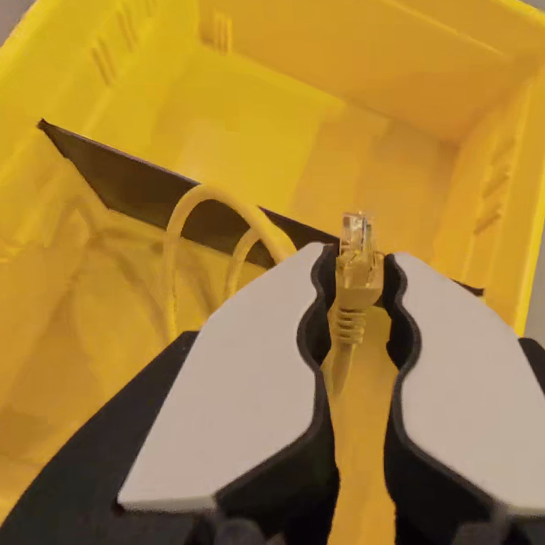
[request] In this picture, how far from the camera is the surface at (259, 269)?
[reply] The surface at (259, 269) sits about 261 mm away.
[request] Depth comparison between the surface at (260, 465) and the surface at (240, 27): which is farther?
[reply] It would be the surface at (240, 27).
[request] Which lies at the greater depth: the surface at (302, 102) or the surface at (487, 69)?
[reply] I think the surface at (302, 102).
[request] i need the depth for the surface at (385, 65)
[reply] About 268 mm.
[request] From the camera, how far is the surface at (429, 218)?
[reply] 287 mm or so.
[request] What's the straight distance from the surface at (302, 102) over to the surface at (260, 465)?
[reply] About 277 mm apart.
